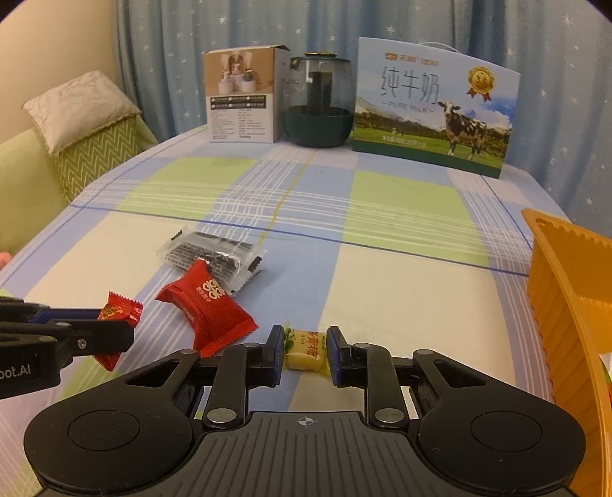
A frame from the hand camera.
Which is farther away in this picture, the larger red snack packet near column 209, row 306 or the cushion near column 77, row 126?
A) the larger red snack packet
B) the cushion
B
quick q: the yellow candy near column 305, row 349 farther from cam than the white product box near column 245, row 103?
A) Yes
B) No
B
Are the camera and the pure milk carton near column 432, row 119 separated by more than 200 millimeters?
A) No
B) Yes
B
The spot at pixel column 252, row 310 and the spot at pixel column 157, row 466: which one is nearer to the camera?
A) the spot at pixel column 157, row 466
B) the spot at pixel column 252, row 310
A
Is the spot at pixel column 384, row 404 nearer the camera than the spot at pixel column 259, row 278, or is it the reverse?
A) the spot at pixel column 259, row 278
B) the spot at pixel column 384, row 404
B
